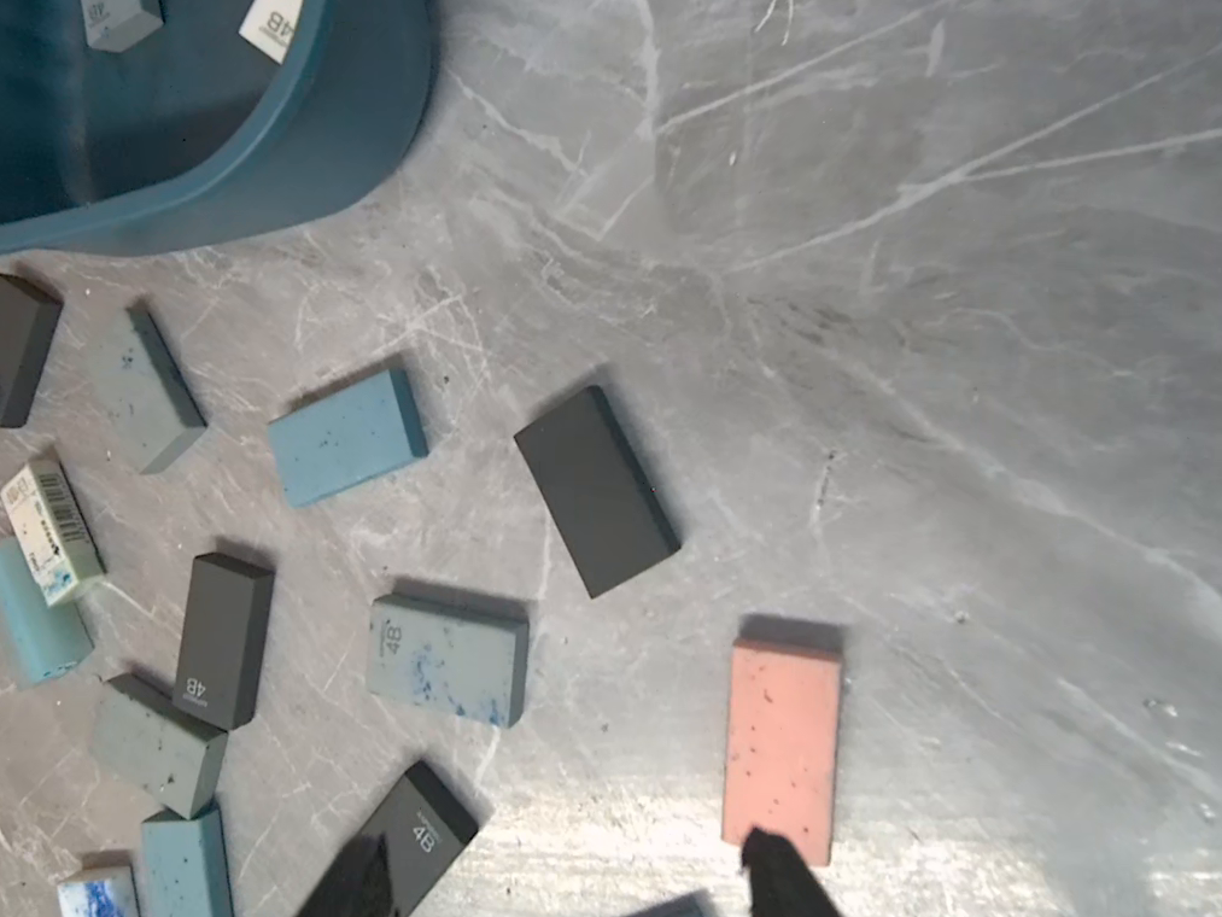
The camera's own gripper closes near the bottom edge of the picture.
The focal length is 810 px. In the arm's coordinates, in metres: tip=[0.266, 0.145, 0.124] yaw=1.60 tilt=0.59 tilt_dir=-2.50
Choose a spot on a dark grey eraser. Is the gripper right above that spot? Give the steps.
Dark grey eraser: pixel (227, 609)
Spot straight below the gripper: (732, 656)
Offset right in the picture ≈ -0.150 m
Offset up in the picture ≈ -0.002 m
Picture right, in the arm's axes = (cos(yaw), sin(yaw)) = (cos(1.60), sin(1.60)) = (-0.029, 1.000)
Picture up, in the arm's axes = (-sin(yaw), cos(yaw)) = (-1.000, -0.029)
Move = offset right × picture right + offset up × picture up = -0.150 × (-0.029, 1.000) + (-0.002) × (-1.000, -0.029) = (0.006, -0.150) m
Goal = tip + move = (0.266, 0.145) + (0.006, -0.150) = (0.272, -0.005) m
Distance to move = √(0.006² + (-0.150)²) = 0.150 m
Lined up (within 0.02 m)? 0.150 ≥ 0.02, so no
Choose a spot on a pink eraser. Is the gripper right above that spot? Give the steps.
Pink eraser: pixel (782, 681)
Spot straight below the gripper: (732, 656)
Offset right in the picture ≈ 0.012 m
Offset up in the picture ≈ -0.004 m
Picture right, in the arm's axes = (cos(yaw), sin(yaw)) = (cos(1.60), sin(1.60)) = (-0.029, 1.000)
Picture up, in the arm's axes = (-sin(yaw), cos(yaw)) = (-1.000, -0.029)
Move = offset right × picture right + offset up × picture up = 0.012 × (-0.029, 1.000) + (-0.004) × (-1.000, -0.029) = (0.004, 0.012) m
Goal = tip + move = (0.266, 0.145) + (0.004, 0.012) = (0.270, 0.157) m
Distance to move = √(0.004² + 0.012²) = 0.013 m
Lined up (within 0.02 m)? 0.013 < 0.02, so yes
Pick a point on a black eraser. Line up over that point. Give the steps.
Black eraser: pixel (18, 308)
Spot straight below the gripper: (732, 656)
Offset right in the picture ≈ -0.240 m
Offset up in the picture ≈ 0.086 m
Picture right, in the arm's axes = (cos(yaw), sin(yaw)) = (cos(1.60), sin(1.60)) = (-0.029, 1.000)
Picture up, in the arm's axes = (-sin(yaw), cos(yaw)) = (-1.000, -0.029)
Move = offset right × picture right + offset up × picture up = -0.240 × (-0.029, 1.000) + 0.086 × (-1.000, -0.029) = (-0.079, -0.242) m
Goal = tip + move = (0.266, 0.145) + (-0.079, -0.242) = (0.187, -0.097) m
Distance to move = √((-0.079)² + (-0.242)²) = 0.255 m
Lined up before the move (within 0.02 m)? 0.255 ≥ 0.02, so no
